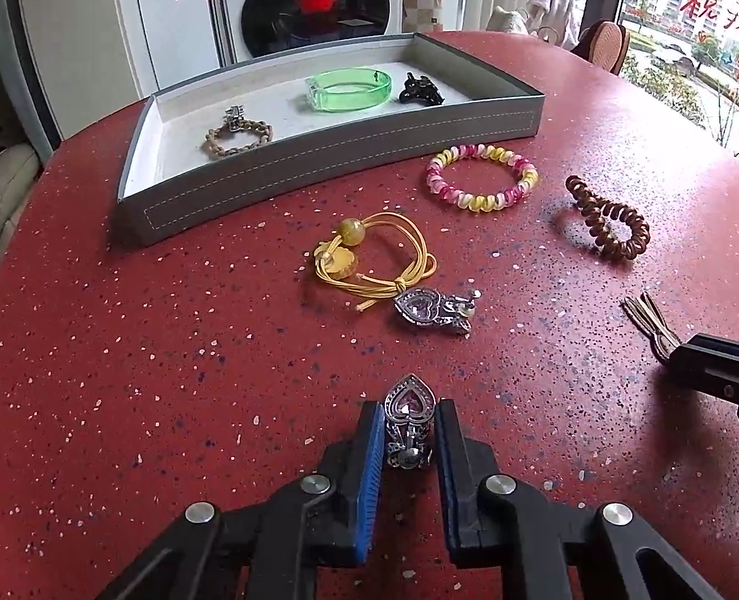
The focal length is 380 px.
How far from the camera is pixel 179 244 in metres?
0.199

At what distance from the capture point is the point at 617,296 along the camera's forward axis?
0.525 ft

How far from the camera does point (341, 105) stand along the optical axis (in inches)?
10.65

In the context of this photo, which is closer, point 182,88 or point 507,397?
point 507,397

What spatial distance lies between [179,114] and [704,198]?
19.41 inches

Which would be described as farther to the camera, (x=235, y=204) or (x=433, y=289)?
(x=235, y=204)

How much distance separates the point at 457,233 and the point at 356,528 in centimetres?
15.5

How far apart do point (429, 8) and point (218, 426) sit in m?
1.524

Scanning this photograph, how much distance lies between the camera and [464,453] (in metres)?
0.086

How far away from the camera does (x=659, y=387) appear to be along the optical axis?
128 millimetres

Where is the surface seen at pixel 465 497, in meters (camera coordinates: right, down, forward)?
(0.020, 0.042, 0.071)

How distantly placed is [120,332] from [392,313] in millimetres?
139

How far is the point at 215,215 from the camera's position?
0.207 meters

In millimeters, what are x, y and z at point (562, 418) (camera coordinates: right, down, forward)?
(73, 45, 127)

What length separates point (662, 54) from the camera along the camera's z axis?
9.777ft

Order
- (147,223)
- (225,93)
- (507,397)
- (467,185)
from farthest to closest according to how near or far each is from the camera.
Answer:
(225,93) → (467,185) → (147,223) → (507,397)

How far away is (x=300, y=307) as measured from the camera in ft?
0.544

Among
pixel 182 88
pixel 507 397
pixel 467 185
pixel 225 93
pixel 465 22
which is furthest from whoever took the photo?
pixel 465 22

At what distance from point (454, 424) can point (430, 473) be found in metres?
0.033

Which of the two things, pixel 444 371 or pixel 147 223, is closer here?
pixel 444 371

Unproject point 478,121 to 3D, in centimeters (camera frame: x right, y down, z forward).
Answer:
(7.0, -12.1, 22.7)

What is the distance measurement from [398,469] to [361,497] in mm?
53

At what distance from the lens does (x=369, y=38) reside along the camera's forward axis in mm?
338
